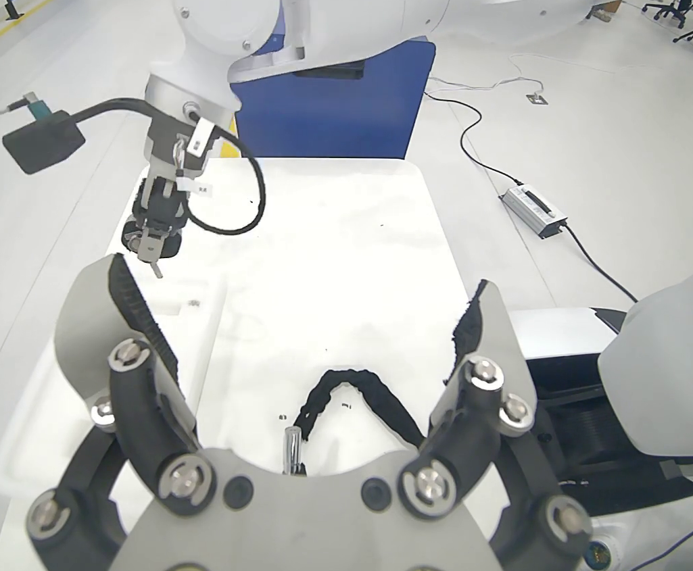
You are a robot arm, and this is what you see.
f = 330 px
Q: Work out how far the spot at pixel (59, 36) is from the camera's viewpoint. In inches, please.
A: 88.3 inches
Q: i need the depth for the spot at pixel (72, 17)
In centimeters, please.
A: 247.2 centimeters
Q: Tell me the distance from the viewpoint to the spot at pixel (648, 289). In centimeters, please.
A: 146.5 centimeters
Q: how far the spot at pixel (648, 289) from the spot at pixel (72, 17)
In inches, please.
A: 188.0 inches
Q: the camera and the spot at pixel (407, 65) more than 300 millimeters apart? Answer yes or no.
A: Yes
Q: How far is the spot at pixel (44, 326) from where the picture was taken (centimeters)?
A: 103.3 centimeters
